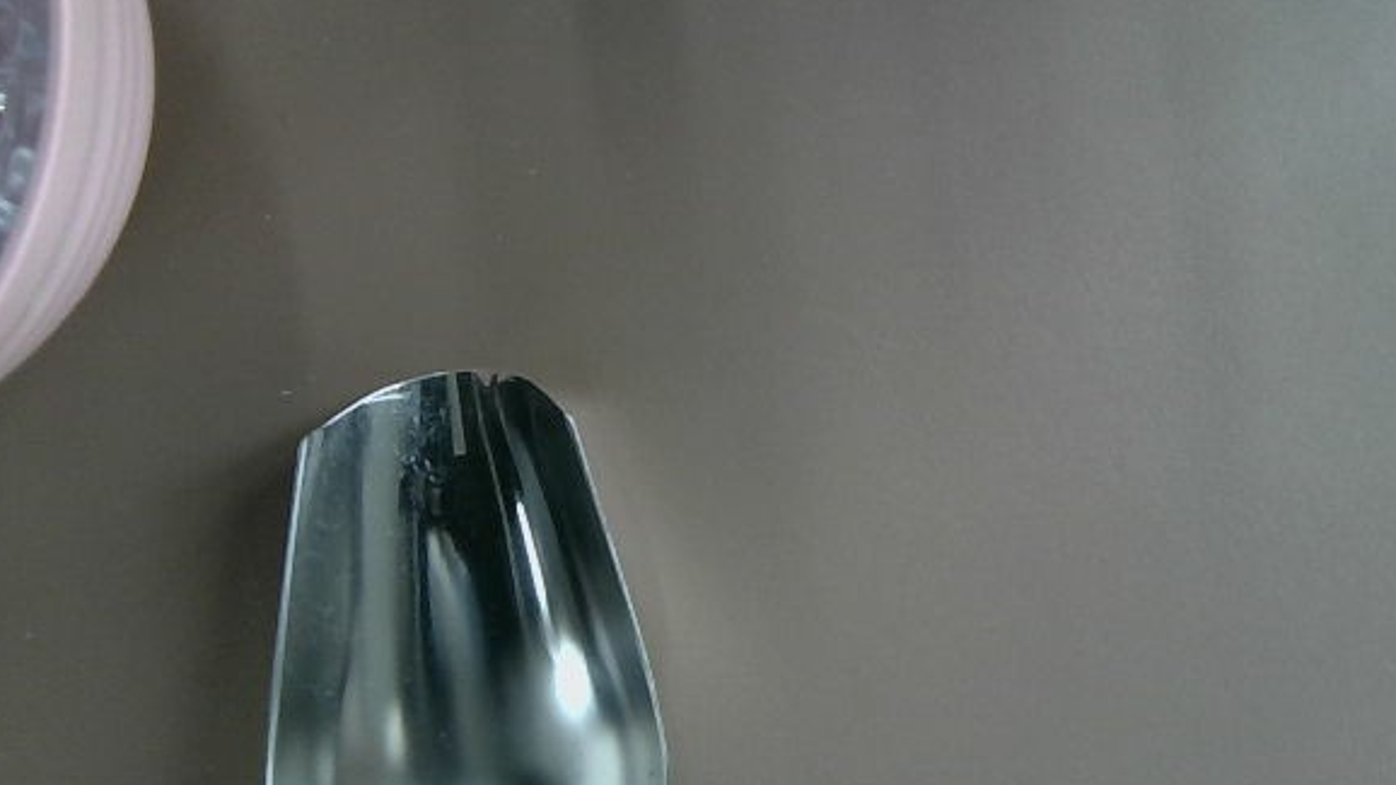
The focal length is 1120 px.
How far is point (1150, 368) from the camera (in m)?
0.297
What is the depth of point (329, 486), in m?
0.282
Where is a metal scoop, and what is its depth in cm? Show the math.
Position in the image: (467, 708)
Edge pixels: (274, 660), (648, 660)
Span in the image = 648 - 274 = 374 px
Actual span: about 9.3 cm
Depth = focal length * actual span / span in the image = 1120 * 9.3 / 374 = 27.9 cm
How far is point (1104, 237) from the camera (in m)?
0.295
